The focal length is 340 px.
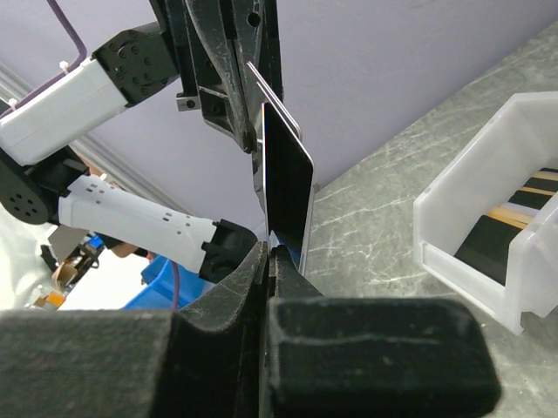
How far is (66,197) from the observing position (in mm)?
425

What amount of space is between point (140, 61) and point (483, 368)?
0.342 m

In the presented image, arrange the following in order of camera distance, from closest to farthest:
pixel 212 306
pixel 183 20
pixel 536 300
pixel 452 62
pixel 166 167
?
pixel 212 306, pixel 183 20, pixel 536 300, pixel 452 62, pixel 166 167

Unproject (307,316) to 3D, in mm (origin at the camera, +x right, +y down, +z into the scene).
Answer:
(2, 11, 33)

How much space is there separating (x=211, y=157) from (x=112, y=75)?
425 millimetres

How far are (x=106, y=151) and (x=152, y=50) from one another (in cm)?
54.8

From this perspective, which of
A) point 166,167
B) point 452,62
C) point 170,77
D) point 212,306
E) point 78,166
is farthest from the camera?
point 166,167

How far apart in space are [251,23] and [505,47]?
0.513 metres

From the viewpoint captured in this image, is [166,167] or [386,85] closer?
[386,85]

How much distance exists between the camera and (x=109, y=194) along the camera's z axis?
45.3 centimetres

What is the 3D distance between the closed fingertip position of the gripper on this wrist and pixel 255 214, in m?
0.671

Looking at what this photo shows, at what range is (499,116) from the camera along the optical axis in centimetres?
31.6

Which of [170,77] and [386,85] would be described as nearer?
[170,77]

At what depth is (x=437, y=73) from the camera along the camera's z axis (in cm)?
57.2

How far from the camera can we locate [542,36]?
1.604 feet

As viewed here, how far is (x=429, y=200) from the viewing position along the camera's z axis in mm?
319

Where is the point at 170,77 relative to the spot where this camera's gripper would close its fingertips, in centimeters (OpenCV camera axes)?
(-10.1, -13.3, 15.9)

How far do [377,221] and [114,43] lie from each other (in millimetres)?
380

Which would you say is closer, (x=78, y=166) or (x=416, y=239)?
(x=416, y=239)

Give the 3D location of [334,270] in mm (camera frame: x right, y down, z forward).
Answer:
(70, 91, 490)

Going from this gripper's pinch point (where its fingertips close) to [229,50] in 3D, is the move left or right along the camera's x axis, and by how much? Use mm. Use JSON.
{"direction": "left", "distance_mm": 29}

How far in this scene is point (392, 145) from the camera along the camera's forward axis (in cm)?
60.7

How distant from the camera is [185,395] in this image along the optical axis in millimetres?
38

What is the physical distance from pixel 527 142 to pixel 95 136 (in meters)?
0.789

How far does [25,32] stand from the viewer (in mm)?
643

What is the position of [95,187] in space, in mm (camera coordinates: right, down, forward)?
(-253, -25, 453)

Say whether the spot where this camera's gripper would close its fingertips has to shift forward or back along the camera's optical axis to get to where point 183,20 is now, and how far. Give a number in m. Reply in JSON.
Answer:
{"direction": "forward", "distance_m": 0.069}
